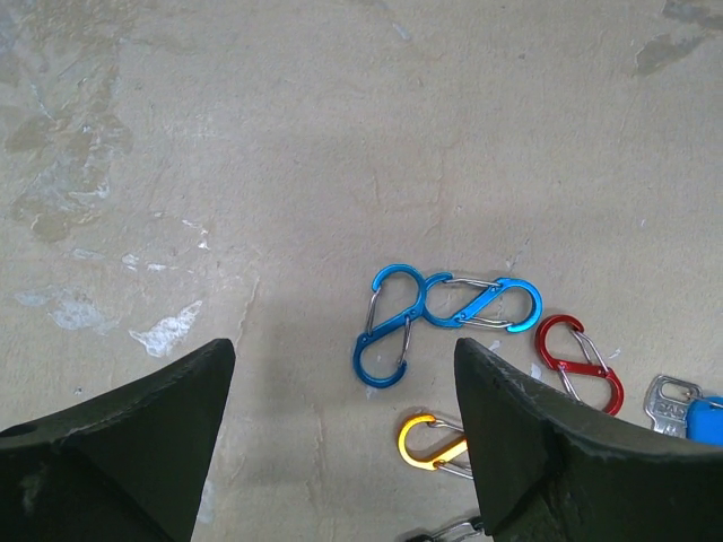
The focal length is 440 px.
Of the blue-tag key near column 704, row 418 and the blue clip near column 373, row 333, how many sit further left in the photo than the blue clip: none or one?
None.
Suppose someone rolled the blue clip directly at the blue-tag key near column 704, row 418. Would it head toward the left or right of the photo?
Right.
